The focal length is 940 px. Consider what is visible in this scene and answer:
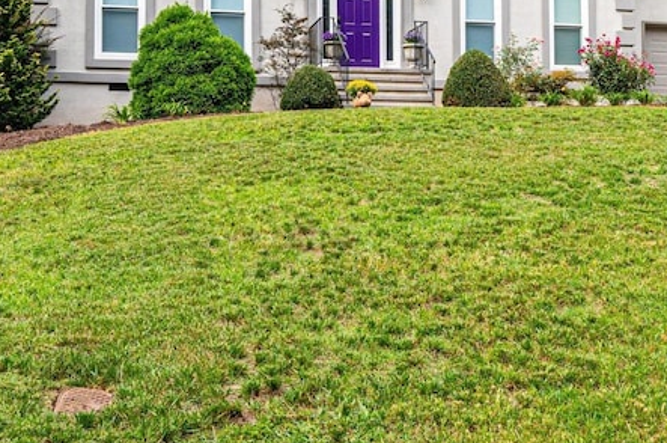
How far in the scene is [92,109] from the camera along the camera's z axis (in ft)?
53.0

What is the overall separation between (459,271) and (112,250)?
2782 mm

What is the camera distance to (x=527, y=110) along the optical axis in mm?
12697

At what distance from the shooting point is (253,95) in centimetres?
1585

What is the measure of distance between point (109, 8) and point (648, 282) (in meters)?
12.2

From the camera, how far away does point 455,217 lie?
26.4 feet

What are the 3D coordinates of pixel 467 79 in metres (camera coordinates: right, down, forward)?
(2.12, -2.25, 14.62)

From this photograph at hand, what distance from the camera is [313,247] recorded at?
295 inches

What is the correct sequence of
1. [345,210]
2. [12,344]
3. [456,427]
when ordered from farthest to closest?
[345,210] > [12,344] > [456,427]

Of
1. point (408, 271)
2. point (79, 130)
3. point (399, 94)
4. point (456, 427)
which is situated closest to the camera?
point (456, 427)

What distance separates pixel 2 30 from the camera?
49.2 feet

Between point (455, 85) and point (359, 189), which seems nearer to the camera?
point (359, 189)

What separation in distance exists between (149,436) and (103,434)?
0.70ft

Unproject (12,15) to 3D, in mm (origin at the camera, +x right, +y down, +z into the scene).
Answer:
(-4893, -3200, 15031)

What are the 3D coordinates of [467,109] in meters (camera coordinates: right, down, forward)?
(1.82, -1.52, 12.54)

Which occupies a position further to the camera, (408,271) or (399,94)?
(399,94)

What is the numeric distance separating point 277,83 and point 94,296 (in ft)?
33.1

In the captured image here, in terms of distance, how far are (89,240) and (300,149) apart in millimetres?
3055

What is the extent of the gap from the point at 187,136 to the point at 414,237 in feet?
15.4

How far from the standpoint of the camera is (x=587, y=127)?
11.3 metres

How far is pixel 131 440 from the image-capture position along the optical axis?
4540 millimetres

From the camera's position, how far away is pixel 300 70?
1501cm

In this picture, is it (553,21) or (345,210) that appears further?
(553,21)
